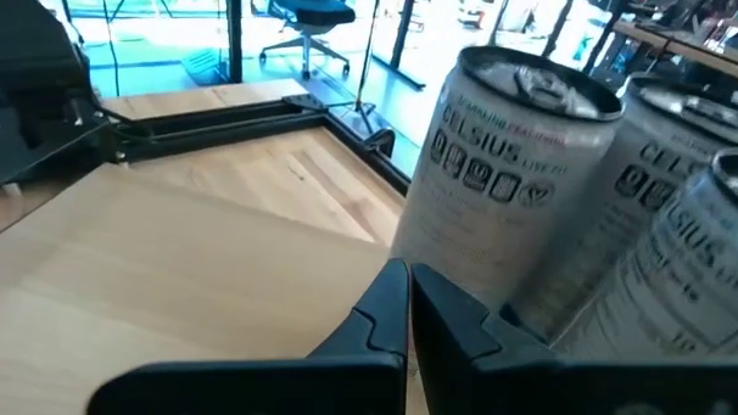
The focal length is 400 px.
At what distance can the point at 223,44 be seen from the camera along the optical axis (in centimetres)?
276.5

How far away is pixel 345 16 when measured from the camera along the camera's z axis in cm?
279.0

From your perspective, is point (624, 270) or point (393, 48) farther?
point (393, 48)

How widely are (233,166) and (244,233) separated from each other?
12.54 inches

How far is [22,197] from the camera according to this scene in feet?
1.433

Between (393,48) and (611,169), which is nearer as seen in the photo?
(611,169)

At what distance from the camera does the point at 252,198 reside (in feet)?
1.666

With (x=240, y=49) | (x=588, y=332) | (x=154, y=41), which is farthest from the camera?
(x=154, y=41)

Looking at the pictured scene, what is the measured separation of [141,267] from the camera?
0.746 feet

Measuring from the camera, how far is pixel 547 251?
16.0cm

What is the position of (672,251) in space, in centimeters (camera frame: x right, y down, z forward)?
(7.5, 1.1, 9.4)

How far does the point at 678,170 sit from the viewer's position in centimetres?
11.4

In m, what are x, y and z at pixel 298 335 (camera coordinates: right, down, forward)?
(-0.038, 0.069, 0.215)

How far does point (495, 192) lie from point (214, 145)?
529mm

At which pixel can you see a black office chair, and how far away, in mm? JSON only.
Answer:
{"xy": [313, 15], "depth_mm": 2693}

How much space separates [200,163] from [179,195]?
28.9 cm

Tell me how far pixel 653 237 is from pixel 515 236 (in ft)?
0.153

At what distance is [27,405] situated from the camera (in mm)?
167
